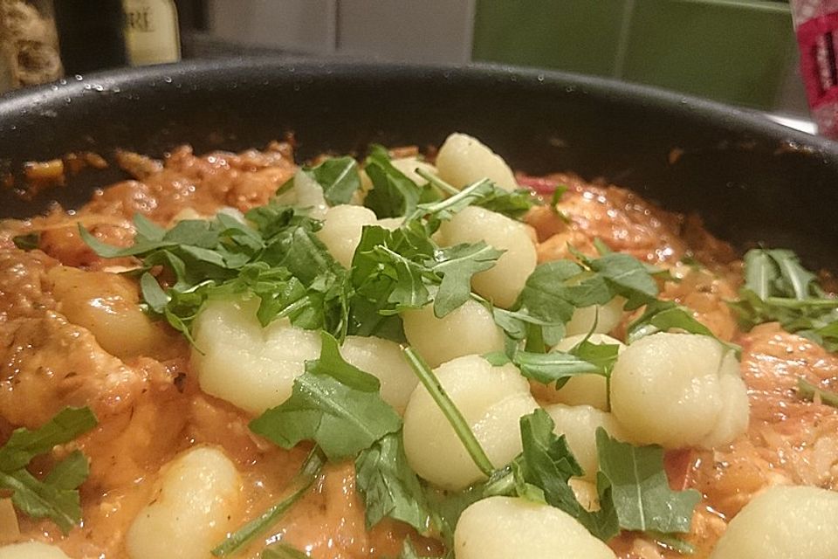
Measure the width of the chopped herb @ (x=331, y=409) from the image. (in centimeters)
3.0 centimeters or so.

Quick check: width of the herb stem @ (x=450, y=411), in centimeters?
About 0.3 centimeters, judging by the image.

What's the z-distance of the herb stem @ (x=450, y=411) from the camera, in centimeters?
The herb stem @ (x=450, y=411) sits about 27.4 centimeters away.

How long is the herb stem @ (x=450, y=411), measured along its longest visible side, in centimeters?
I'd put the herb stem @ (x=450, y=411) at 3.2 centimeters.

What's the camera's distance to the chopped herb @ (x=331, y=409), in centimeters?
The chopped herb @ (x=331, y=409) sits about 28.5 centimeters away.

